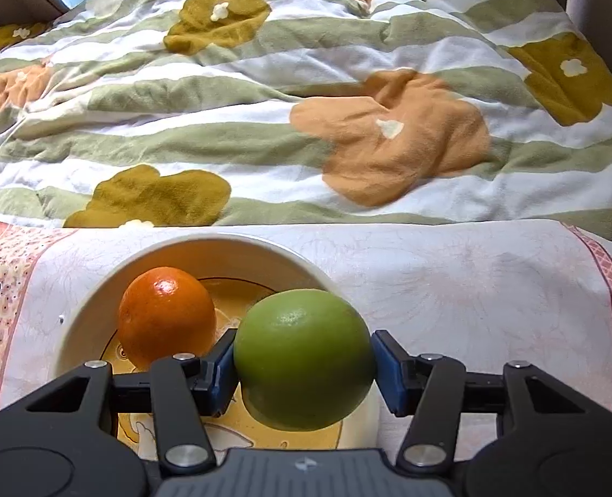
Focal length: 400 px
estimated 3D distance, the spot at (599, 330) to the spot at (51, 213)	73 centimetres
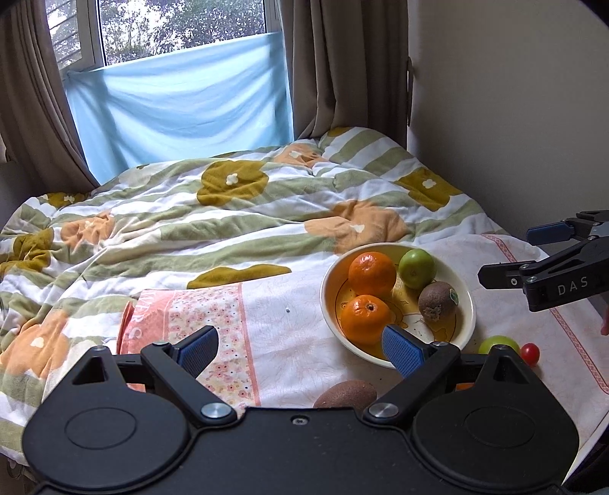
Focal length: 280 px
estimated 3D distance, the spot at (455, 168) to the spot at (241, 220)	96 centimetres
